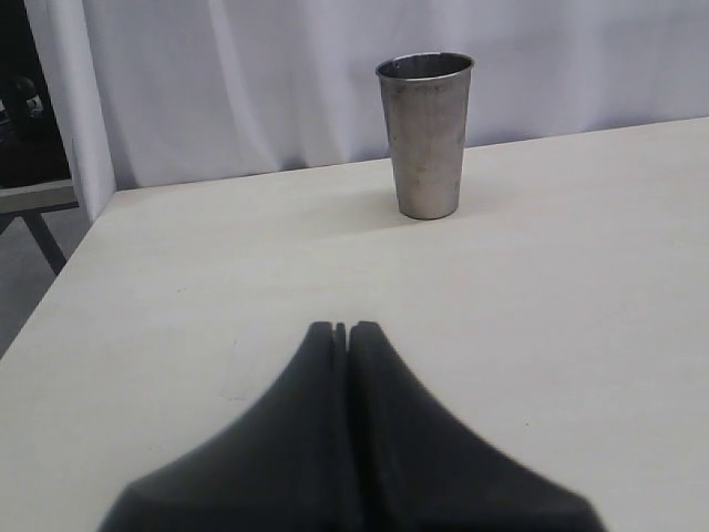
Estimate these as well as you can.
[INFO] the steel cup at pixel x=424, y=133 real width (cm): 7.3
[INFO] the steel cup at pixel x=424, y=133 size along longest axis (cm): 15.7
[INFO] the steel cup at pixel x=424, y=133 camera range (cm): 48.8
